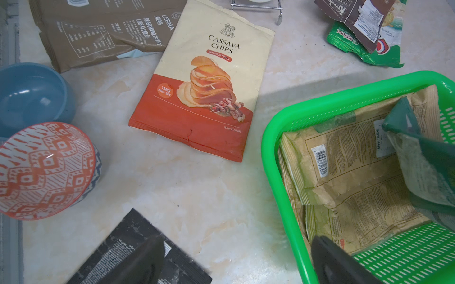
Input: do the fingertips undershoot the cream-and-orange bag at (196, 104) when the gripper goes 4 inches forward? Reply YES or NO.
Output: YES
Input: Direction in the image for moving the patterned bowl at (49, 156) to the blue bowl at (46, 92)? Answer up or down.
Output: Up
Input: Which way must the patterned bowl at (49, 156) move to reach the cream-and-orange bag at (196, 104), left or right?
Output: Right
